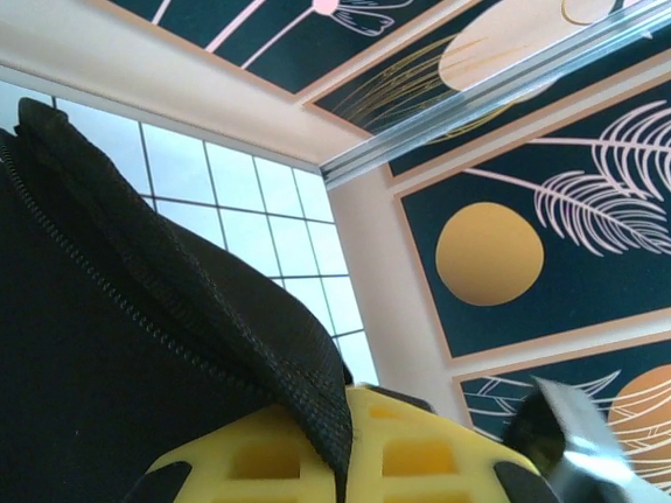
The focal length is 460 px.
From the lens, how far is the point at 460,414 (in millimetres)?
811

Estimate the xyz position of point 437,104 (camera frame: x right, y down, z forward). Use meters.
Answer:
(0.178, -0.257, 0.804)

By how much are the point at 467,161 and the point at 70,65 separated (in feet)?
2.02

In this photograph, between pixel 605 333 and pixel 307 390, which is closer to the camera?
pixel 307 390

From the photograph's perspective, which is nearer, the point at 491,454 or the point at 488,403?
the point at 491,454

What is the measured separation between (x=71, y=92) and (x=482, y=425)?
771 millimetres

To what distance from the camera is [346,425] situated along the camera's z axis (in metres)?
0.07

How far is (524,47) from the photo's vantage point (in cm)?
69.7

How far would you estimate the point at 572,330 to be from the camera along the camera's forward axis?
28.43 inches

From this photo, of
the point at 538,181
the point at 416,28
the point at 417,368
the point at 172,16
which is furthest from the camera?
the point at 417,368

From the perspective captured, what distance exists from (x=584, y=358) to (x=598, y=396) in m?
0.06

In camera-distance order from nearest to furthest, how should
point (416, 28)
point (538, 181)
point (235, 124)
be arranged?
point (416, 28)
point (235, 124)
point (538, 181)

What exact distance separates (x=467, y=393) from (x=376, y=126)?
498 mm

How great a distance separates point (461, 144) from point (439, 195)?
0.322 feet

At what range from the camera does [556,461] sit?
0.17 m

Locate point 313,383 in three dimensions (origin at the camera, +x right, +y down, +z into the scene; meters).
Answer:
(-0.004, 0.023, 0.081)

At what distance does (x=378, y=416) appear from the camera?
0.08m

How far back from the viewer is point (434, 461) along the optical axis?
0.07m

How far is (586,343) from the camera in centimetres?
71.2

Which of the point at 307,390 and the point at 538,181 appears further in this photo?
the point at 538,181

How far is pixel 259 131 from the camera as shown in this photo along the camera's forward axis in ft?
2.38

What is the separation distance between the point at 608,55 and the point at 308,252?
554 millimetres

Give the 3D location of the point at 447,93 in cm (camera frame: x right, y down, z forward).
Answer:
(19.0, -26.7, 77.8)
